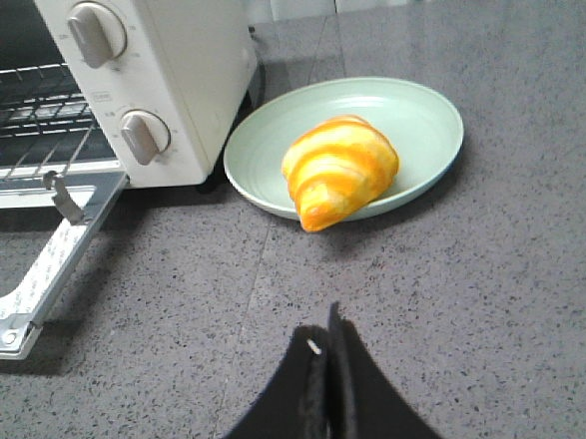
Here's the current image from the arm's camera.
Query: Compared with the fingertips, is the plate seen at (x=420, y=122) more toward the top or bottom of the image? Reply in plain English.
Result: The plate seen at (x=420, y=122) is closer to the top edge than the fingertips.
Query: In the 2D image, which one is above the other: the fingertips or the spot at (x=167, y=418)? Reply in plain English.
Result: The fingertips appear above the spot at (x=167, y=418) in the 2D image.
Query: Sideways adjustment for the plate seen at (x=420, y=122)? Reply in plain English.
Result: About 8.6 cm to the right, I think.
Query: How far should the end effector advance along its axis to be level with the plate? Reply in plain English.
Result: About 33.8 cm, forward only.
